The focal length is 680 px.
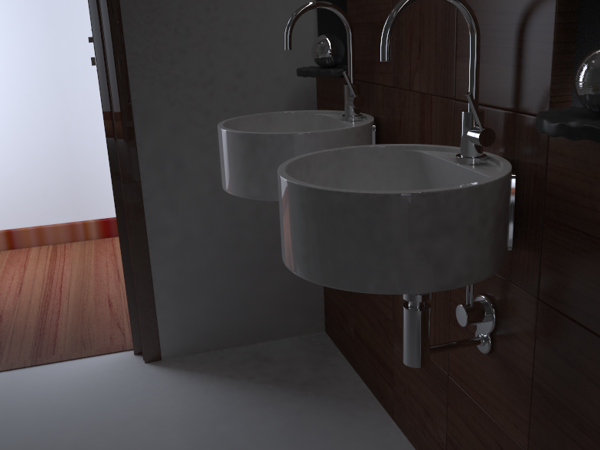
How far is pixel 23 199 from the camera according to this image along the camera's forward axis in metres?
3.63

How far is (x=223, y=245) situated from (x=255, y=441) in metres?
0.71

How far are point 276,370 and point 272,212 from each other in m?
0.54

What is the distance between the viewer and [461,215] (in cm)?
105

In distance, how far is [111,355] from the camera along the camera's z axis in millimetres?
2439

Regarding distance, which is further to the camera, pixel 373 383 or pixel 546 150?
pixel 373 383

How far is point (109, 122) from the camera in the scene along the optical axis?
220 centimetres

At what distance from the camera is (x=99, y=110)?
11.9 ft

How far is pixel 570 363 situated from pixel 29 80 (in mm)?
3136

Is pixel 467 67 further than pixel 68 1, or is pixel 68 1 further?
pixel 68 1

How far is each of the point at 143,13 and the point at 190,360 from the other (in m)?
1.16

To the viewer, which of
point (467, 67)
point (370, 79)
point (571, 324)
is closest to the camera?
point (571, 324)

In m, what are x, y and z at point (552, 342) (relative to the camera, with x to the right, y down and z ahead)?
(0.44, 0.20, 1.17)

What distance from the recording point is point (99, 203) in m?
3.75

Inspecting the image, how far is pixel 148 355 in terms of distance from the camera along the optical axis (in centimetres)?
237

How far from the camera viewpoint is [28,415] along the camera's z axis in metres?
2.08

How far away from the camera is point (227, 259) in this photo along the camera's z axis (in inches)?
92.7

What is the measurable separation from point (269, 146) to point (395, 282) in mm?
664

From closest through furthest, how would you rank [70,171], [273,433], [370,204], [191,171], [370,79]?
[370,204], [370,79], [273,433], [191,171], [70,171]

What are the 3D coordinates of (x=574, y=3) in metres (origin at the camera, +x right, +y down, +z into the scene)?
(0.43, -0.35, 1.06)

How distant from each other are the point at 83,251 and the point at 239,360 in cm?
157

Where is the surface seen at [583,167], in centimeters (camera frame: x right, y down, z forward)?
(43, -9, 104)

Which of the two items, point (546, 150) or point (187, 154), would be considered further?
point (187, 154)
